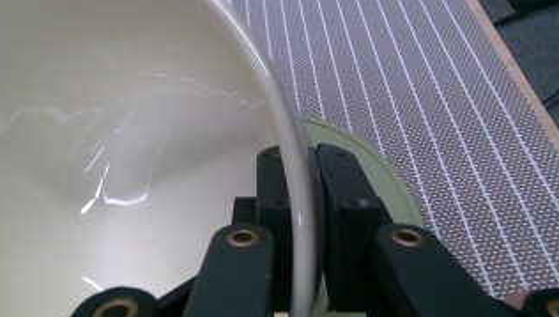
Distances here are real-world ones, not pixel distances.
Q1. What is the Euclidean distance between the point at (x=7, y=29) and the point at (x=160, y=135)?
A1. 6.6 cm

Q2. For the log: distance between the point at (x=434, y=94) and the point at (x=4, y=236)?
A2. 21.9 cm

Q3. Check which of the point at (x=402, y=110) and the point at (x=160, y=135) is farther from the camera.
A3. The point at (x=402, y=110)

Q4. What's the depth to the point at (x=7, y=29)?
A4. 13.1 cm

